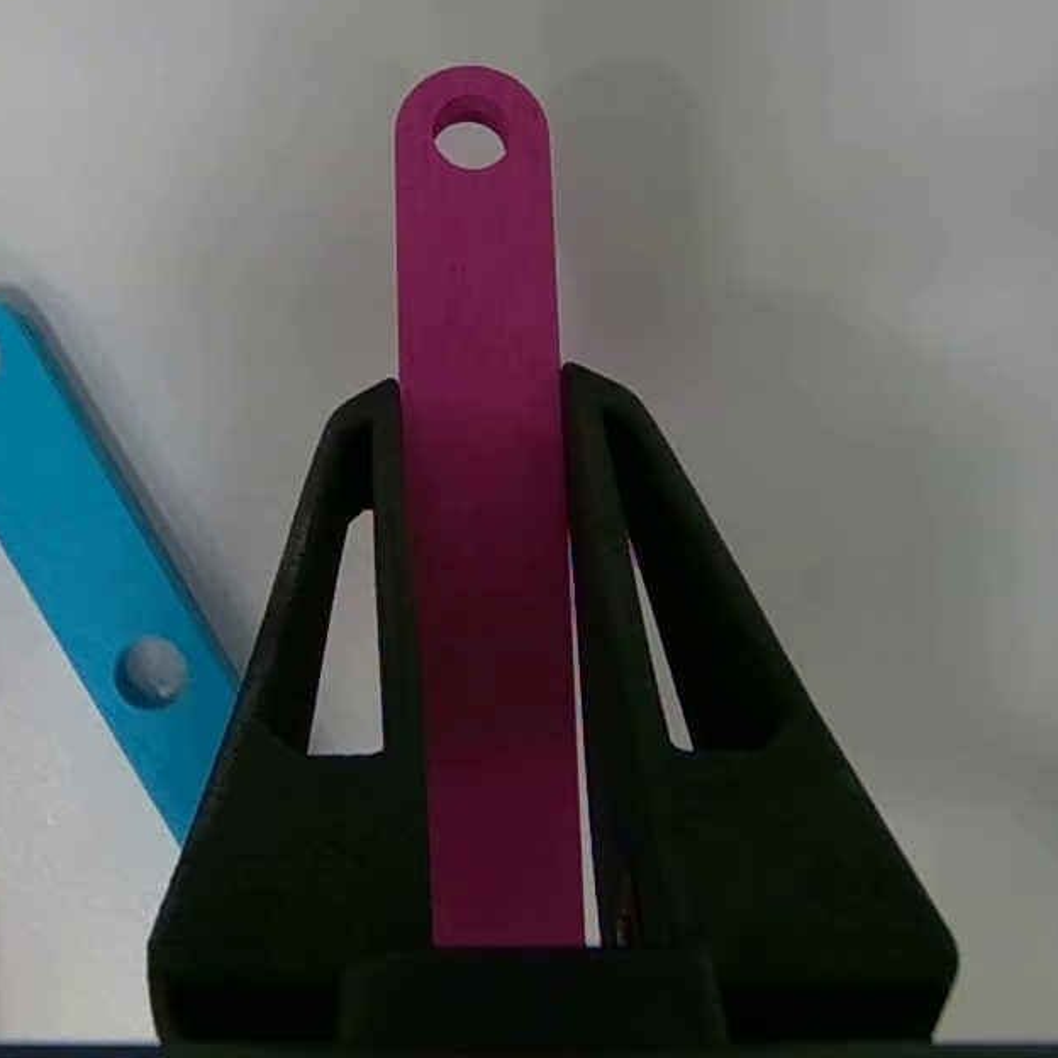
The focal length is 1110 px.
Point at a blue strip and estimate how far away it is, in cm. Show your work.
Location: (14, 428)
Edges: (29, 588), (145, 521)
Apparent size = sqrt((145 - 29)^2 + (588 - 521)^2) = 134 px
Actual size ≈ 1.8 cm
Distance from the camera = focal length * actual size / apparent size = 1110 * 1.8 / 134 = 14.9 cm
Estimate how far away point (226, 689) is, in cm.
15.0
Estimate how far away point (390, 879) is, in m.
0.076
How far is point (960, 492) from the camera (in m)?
0.151
